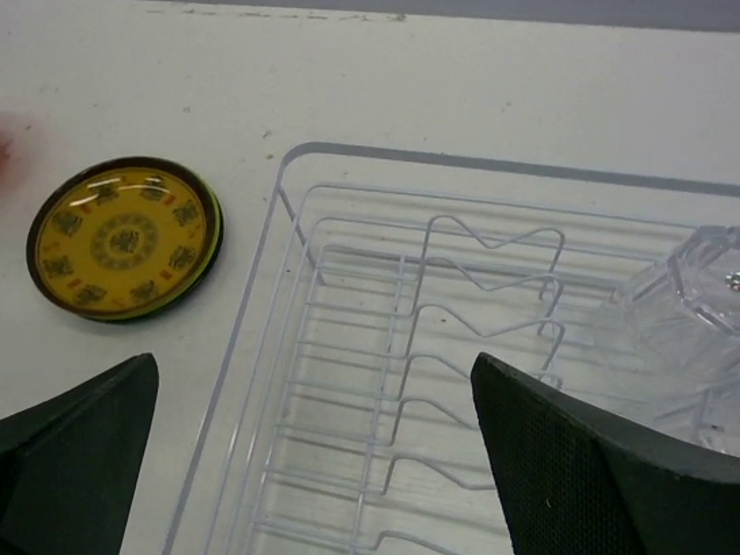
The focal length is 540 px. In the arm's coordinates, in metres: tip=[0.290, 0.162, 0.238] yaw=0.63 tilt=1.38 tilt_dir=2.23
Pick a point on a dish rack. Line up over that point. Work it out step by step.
Dish rack: at (339, 489)
Where the gripper would land: (361, 482)
Offset right in the picture ~ -0.015 m
Offset up in the picture ~ -0.003 m
Picture right, in the arm's axes = (cos(yaw), sin(yaw)) = (cos(0.63), sin(0.63)) = (0.808, 0.589)
Picture up, in the arm's axes = (-sin(yaw), cos(yaw)) = (-0.589, 0.808)
Move = offset right * picture right + offset up * picture up = -0.015 * (0.808, 0.589) + (-0.003) * (-0.589, 0.808) = (-0.010, -0.011) m
Goal = tip + move = (0.290, 0.162) + (-0.010, -0.011) = (0.280, 0.151) m
Length of the move = sqrt((-0.010)**2 + (-0.011)**2) = 0.015 m
Lined up before moving (within 0.02 m)? 0.015 < 0.02, so yes
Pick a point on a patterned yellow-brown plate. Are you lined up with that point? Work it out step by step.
Patterned yellow-brown plate: at (124, 240)
Where the gripper would land: (361, 482)
Offset right in the picture ~ -0.184 m
Offset up in the picture ~ 0.187 m
Picture right, in the arm's axes = (cos(yaw), sin(yaw)) = (cos(0.63), sin(0.63)) = (0.808, 0.589)
Picture up, in the arm's axes = (-sin(yaw), cos(yaw)) = (-0.589, 0.808)
Move = offset right * picture right + offset up * picture up = -0.184 * (0.808, 0.589) + 0.187 * (-0.589, 0.808) = (-0.259, 0.043) m
Goal = tip + move = (0.290, 0.162) + (-0.259, 0.043) = (0.031, 0.205) m
Length of the move = sqrt((-0.259)**2 + 0.043**2) = 0.263 m
Lined up (within 0.02 m)? 0.263 >= 0.02, so no
